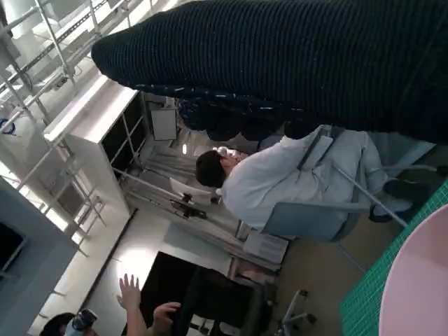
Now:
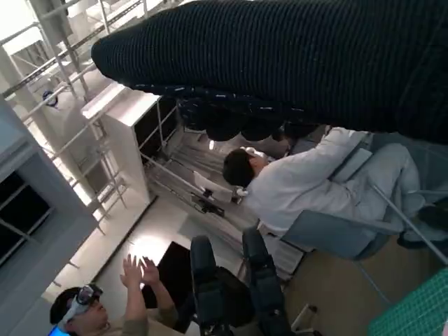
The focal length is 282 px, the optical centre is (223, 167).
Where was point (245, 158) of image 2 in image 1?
[217, 159]
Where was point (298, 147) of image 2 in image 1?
[265, 143]
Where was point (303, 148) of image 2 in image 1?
[269, 143]
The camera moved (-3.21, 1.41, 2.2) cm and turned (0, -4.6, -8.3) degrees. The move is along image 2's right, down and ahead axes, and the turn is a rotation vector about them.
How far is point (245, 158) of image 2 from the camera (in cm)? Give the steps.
In image 1: (217, 159)
Lens distortion: small
Corrected for the turn = (217, 159) rotated by (0, 4.6, 8.3) degrees = (241, 160)
Parallax in x = 241 - 245 = -4 px, too small to triangulate
Depth ≈ 146.6 cm
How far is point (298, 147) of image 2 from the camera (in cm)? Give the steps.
In image 1: (265, 143)
Lens distortion: small
Corrected for the turn = (265, 143) rotated by (0, 4.6, 8.3) degrees = (291, 151)
Parallax in x = 291 - 298 = -7 px, too small to triangulate
Depth ≈ 161.1 cm
